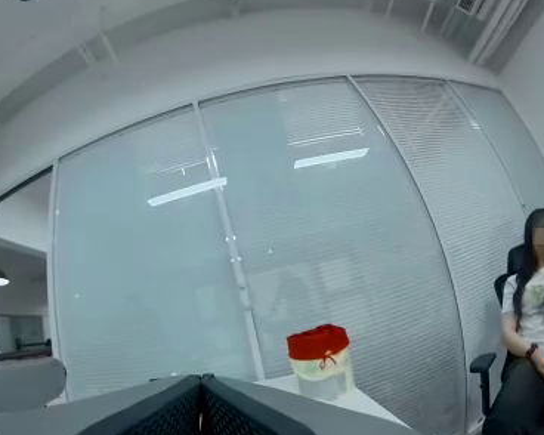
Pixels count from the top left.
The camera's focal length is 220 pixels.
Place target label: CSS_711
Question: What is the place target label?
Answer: The place target label is CSS_711.

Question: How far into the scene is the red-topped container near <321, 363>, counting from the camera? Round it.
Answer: 49 centimeters.

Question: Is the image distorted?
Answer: Yes, the wide-angle lens makes straight lines look curved.

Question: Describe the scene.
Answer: A wide-angle view shows an indoor office-like space with large glass partition panels and blinds behind them. A pale container with a red top sits on a white surface near the bottom, and dark and grey gripper parts fill the lower edge. A person with long dark hair sits in a black chair at the right edge.

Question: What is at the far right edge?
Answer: A person seated in a black chair

